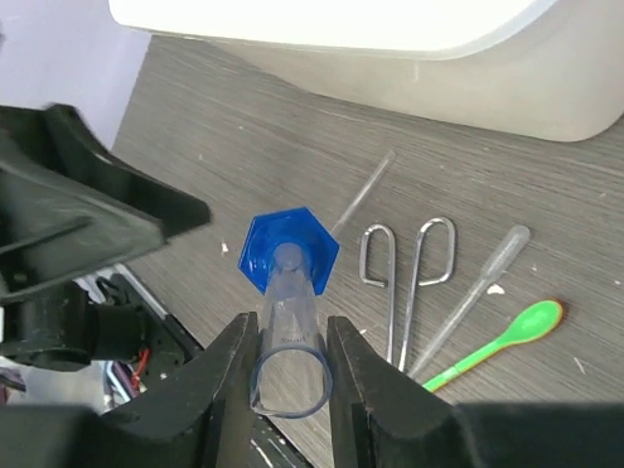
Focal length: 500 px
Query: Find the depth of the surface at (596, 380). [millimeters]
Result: 272 millimeters
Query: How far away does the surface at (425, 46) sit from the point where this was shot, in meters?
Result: 0.171 meters
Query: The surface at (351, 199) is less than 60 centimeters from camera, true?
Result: yes
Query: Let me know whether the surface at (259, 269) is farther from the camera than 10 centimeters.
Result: yes
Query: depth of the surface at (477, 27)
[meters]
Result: 0.160 meters
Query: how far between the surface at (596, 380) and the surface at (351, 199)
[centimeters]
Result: 21.7 centimeters
